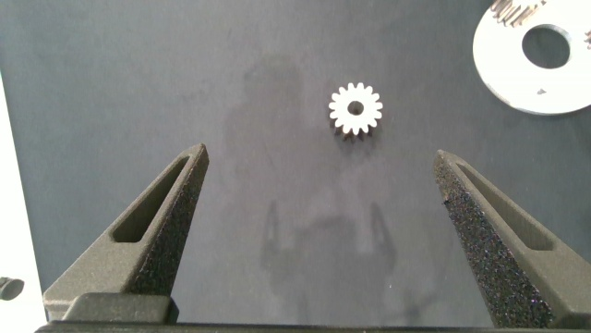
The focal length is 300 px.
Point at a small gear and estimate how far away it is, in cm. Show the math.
Location: (355, 106)
Edges: (330, 114), (382, 104)
Apparent size = sqrt((382 - 330)^2 + (114 - 104)^2) = 53 px
Physical size ≈ 5.0 cm
Distance = focal length * physical size / apparent size = 300 * 5.0 / 53 = 28.3 cm
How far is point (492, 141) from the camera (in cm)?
30.3
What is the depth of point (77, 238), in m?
0.32
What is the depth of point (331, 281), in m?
0.29
